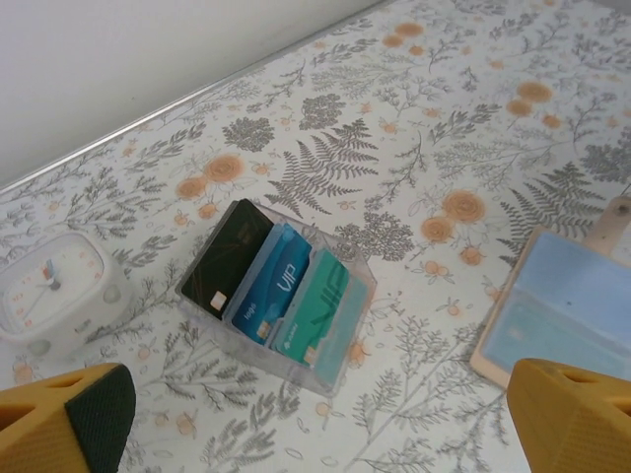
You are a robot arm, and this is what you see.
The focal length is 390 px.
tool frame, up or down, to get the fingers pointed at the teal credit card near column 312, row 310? Down.
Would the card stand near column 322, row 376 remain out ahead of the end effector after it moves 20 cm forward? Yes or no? No.
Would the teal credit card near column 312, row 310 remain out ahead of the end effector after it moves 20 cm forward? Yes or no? No.
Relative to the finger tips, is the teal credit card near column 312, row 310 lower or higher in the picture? Higher.
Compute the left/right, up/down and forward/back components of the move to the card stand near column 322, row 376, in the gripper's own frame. 0.5 cm right, then 13.5 cm down, then 13.5 cm forward.
